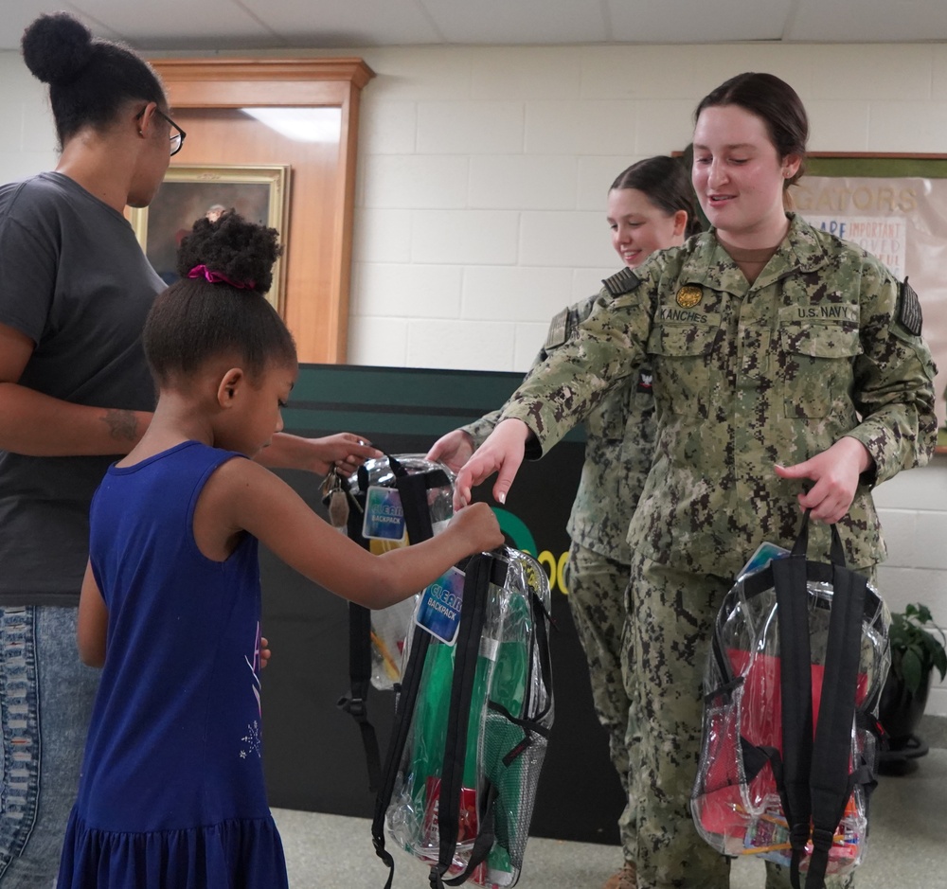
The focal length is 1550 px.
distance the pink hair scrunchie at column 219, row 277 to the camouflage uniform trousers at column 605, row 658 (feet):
3.5
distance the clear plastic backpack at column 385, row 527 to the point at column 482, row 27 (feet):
6.7
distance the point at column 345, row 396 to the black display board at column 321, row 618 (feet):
1.4
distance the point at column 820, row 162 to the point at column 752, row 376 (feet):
6.2
